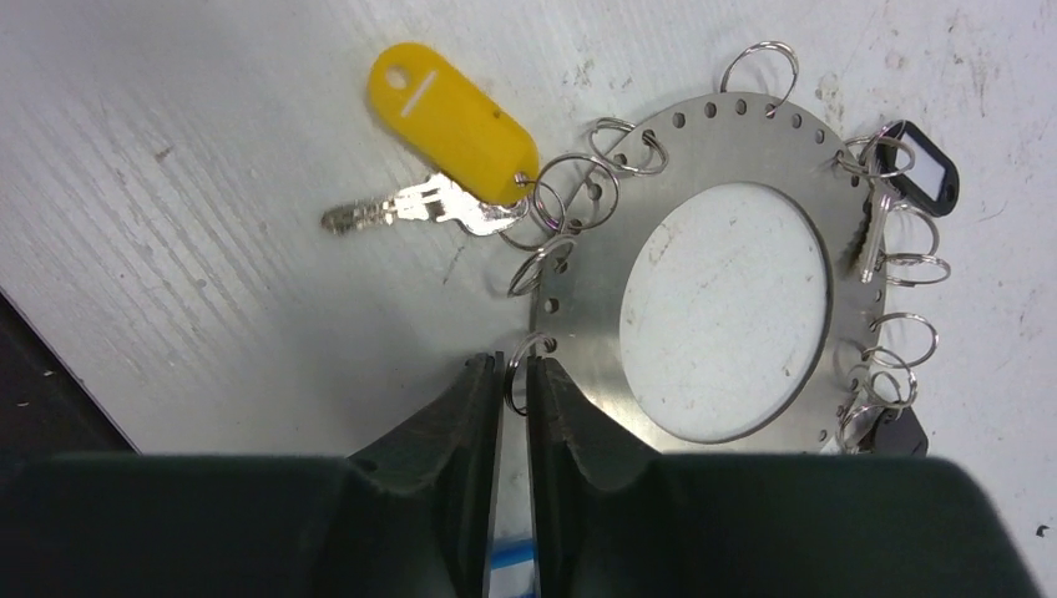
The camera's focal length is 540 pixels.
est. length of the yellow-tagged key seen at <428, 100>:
44 millimeters
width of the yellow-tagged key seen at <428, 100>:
22 millimeters
